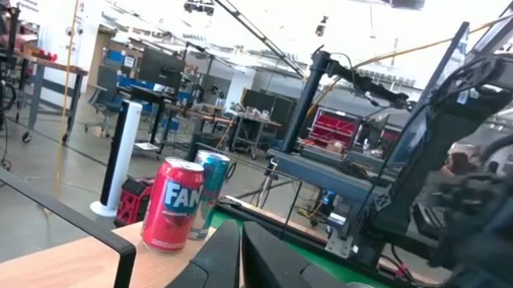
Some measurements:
Prompt: Which is more near to the fingers, the red Fanta can seen at 177,189 or the silver-and-blue can seen at 215,162?
Response: the red Fanta can

